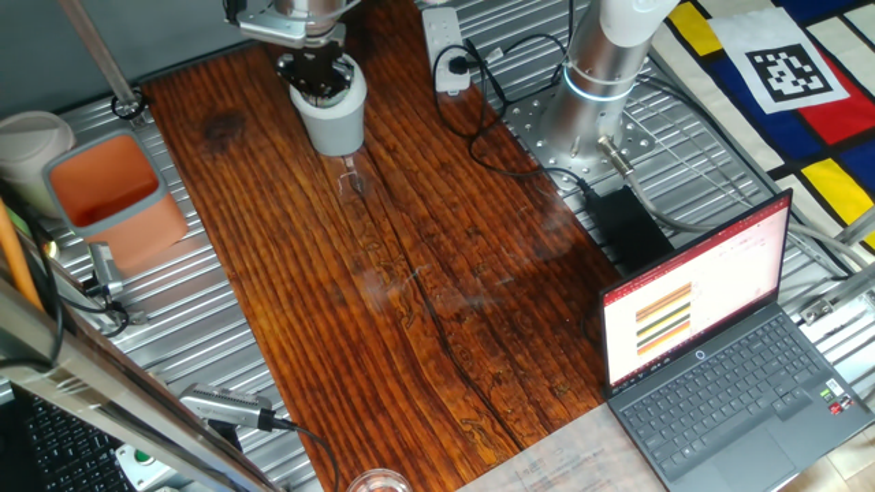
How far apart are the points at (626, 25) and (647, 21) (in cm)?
3.0
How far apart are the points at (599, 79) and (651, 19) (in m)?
0.137
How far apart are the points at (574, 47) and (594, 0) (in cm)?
10.0
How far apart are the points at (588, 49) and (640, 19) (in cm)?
10.3
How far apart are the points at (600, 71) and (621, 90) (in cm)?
7.0
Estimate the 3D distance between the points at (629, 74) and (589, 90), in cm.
6.9
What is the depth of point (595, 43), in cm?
98.8
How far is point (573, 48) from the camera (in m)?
1.047
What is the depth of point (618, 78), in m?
1.038
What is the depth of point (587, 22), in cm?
98.7
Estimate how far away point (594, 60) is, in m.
1.015
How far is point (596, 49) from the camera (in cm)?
99.5
